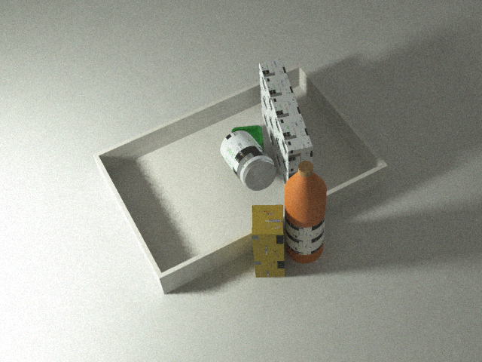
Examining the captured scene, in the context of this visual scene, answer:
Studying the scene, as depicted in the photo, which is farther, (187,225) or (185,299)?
(187,225)

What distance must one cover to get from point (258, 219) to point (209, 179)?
330 millimetres

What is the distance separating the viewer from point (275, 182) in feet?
5.80

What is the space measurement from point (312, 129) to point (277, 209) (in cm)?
42.5

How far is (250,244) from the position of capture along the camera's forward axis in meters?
1.64

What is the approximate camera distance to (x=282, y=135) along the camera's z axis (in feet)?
5.30

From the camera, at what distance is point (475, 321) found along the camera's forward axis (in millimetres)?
1522

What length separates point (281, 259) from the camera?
154.8 cm

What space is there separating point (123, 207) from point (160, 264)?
15.9cm

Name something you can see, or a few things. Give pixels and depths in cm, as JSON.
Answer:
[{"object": "box", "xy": [268, 240], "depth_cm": 148.5}]

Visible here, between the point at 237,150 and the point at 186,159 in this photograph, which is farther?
the point at 186,159

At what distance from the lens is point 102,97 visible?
1.98m

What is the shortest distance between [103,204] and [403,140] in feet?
2.55

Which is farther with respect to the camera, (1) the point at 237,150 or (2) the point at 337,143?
(2) the point at 337,143

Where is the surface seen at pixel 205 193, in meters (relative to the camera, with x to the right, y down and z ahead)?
(-0.087, 0.031, 1.760)

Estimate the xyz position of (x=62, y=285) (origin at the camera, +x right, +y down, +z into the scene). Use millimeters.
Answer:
(-411, 241, 1637)

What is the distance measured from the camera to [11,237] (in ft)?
5.66

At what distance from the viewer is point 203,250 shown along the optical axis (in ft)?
5.46
